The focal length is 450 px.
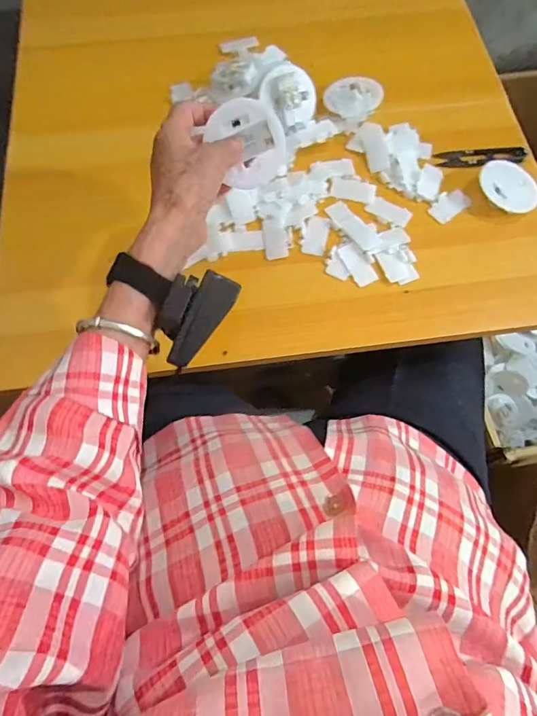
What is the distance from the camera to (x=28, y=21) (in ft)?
1.95

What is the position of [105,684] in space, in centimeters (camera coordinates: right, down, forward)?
(-6.9, 13.9, 19.0)

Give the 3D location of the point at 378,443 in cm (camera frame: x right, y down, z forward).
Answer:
(8.2, 6.3, 33.2)

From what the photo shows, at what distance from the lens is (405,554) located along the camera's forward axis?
0.806 ft

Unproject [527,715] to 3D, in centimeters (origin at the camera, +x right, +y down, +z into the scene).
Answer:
(10.4, 14.3, 17.8)

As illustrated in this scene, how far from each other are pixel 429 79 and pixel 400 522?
604mm

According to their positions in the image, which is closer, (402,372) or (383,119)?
(402,372)

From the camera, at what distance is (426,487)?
300 mm

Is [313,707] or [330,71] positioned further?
[330,71]

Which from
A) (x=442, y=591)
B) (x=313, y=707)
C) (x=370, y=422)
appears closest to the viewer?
(x=313, y=707)

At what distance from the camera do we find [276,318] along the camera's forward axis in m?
0.45

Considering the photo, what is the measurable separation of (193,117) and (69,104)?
1.099ft

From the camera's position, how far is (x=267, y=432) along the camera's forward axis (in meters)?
0.35

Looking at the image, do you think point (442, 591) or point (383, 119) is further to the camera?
point (383, 119)

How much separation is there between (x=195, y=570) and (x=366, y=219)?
37.8 centimetres

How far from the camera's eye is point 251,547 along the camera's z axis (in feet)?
0.85

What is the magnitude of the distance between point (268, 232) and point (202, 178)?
15.4 centimetres

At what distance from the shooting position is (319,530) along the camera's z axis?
24.1 cm

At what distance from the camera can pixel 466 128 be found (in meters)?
0.57

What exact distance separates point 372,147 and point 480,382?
0.30 m

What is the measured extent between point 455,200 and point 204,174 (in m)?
0.30

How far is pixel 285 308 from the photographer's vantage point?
1.469 feet

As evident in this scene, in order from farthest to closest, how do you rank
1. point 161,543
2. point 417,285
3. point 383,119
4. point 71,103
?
point 383,119 > point 71,103 > point 417,285 > point 161,543
